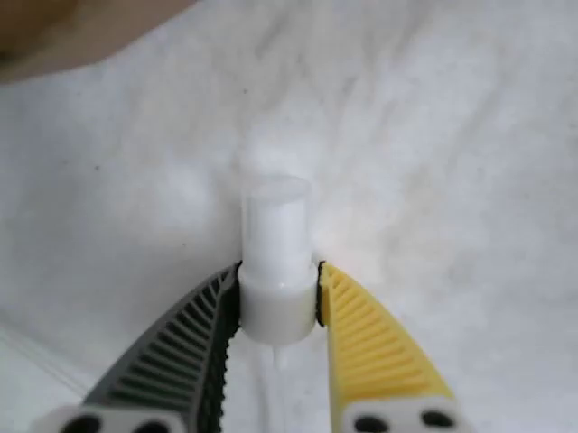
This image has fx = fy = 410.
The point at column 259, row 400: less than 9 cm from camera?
No.
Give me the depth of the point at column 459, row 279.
The point at column 459, row 279 appears at a camera distance of 12.5 cm.
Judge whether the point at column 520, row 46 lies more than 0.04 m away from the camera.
Yes.
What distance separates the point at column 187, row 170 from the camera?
The range from the camera to the point at column 187, row 170 is 11.1 cm.
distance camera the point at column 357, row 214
From the lens, the point at column 357, row 214 is about 11.6 cm away.
